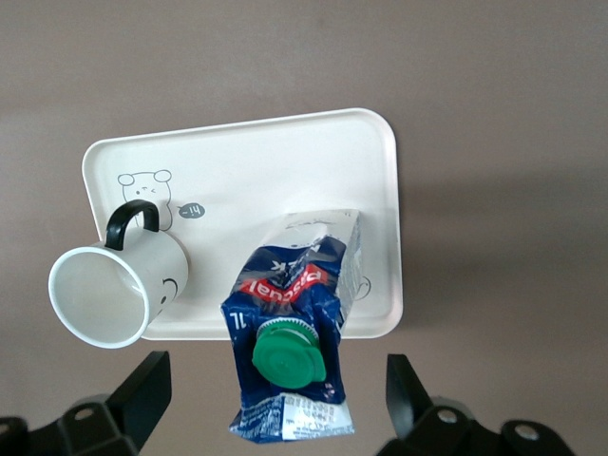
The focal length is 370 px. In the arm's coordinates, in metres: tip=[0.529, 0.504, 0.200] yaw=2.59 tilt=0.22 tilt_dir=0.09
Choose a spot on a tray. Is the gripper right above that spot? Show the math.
Tray: pixel (220, 180)
Spot straight below the gripper: (284, 357)
Offset right in the picture ≈ -0.106 m
Offset up in the picture ≈ 0.057 m
Picture right, in the arm's axes = (cos(yaw), sin(yaw)) = (cos(2.59), sin(2.59)) = (-0.852, 0.524)
Picture up, in the arm's axes = (-sin(yaw), cos(yaw)) = (-0.524, -0.852)
Move = offset right × picture right + offset up × picture up = -0.106 × (-0.852, 0.524) + 0.057 × (-0.524, -0.852) = (0.060, -0.104) m
Goal = tip + move = (0.529, 0.504) + (0.060, -0.104) = (0.589, 0.400) m
Length of the move = √(0.060² + (-0.104)²) = 0.120 m
Lined up (within 0.02 m)? 0.120 ≥ 0.02, so no
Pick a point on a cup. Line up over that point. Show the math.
Cup: pixel (110, 287)
Spot straight below the gripper: (284, 357)
Offset right in the picture ≈ -0.223 m
Offset up in the picture ≈ -0.050 m, after correcting for the viewing angle (in raw pixels, the point is above the landing spot)
Picture right, in the arm's axes = (cos(yaw), sin(yaw)) = (cos(2.59), sin(2.59)) = (-0.852, 0.524)
Picture up, in the arm's axes = (-sin(yaw), cos(yaw)) = (-0.524, -0.852)
Move = offset right × picture right + offset up × picture up = -0.223 × (-0.852, 0.524) + (-0.050) × (-0.524, -0.852) = (0.216, -0.074) m
Goal = tip + move = (0.529, 0.504) + (0.216, -0.074) = (0.745, 0.430) m
Length of the move = √(0.216² + (-0.074)²) = 0.228 m
Lined up already (within 0.02 m)? 0.228 ≥ 0.02, so no
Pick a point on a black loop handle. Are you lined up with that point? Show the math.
Black loop handle: pixel (129, 209)
Spot straight below the gripper: (284, 357)
Offset right in the picture ≈ -0.167 m
Offset up in the picture ≈ 0.039 m
Picture right, in the arm's axes = (cos(yaw), sin(yaw)) = (cos(2.59), sin(2.59)) = (-0.852, 0.524)
Picture up, in the arm's axes = (-sin(yaw), cos(yaw)) = (-0.524, -0.852)
Move = offset right × picture right + offset up × picture up = -0.167 × (-0.852, 0.524) + 0.039 × (-0.524, -0.852) = (0.122, -0.121) m
Goal = tip + move = (0.529, 0.504) + (0.122, -0.121) = (0.651, 0.383) m
Length of the move = √(0.122² + (-0.121)²) = 0.172 m
Lined up (within 0.02 m)? 0.172 ≥ 0.02, so no
